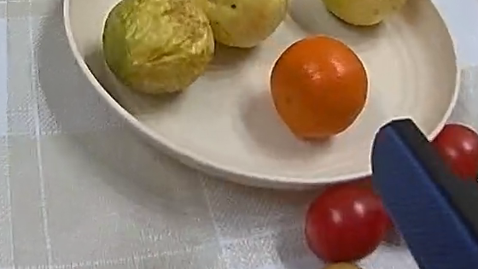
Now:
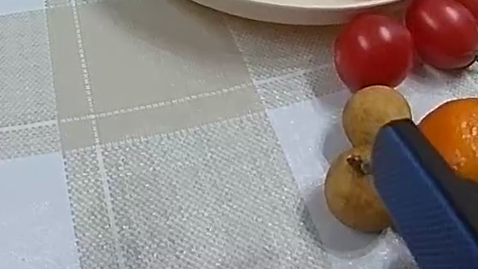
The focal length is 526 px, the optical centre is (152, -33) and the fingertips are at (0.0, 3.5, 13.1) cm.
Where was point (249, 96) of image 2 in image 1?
[213, 257]
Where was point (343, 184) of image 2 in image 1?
out of view
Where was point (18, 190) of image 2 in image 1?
out of view
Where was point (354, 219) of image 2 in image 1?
out of view
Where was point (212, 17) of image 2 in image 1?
[182, 167]
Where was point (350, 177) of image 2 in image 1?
out of view
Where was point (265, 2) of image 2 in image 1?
[240, 170]
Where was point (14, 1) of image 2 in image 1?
out of view
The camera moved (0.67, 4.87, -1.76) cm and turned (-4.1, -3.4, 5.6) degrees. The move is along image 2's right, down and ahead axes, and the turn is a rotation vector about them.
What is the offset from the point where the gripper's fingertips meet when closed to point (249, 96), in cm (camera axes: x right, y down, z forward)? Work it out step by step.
Same point in image 1: (213, 257)
Lens distortion: too large to triangulate
Depth by eye ≈ 21.9 cm
Right of the camera ≈ 4.2 cm
Down from the camera ≈ 5.6 cm
From the fingertips = (right, down, depth) - fingertips = (4.2, 5.6, 21.9) - (0.0, 3.5, 13.1) = (4.2, 2.1, 8.8) cm
Is that point where the fingertips would close? no
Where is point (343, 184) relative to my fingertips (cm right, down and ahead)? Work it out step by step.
Same point in image 1: out of view, so can't triangulate
Depth by eye ≈ 16.0 cm
Right of the camera ≈ 6.5 cm
Down from the camera ≈ 7.4 cm
From the fingertips = (right, down, depth) - fingertips = (6.5, 7.4, 16.0) - (0.0, 3.5, 13.1) = (6.5, 3.9, 2.9) cm
Is that point where the fingertips would close? no
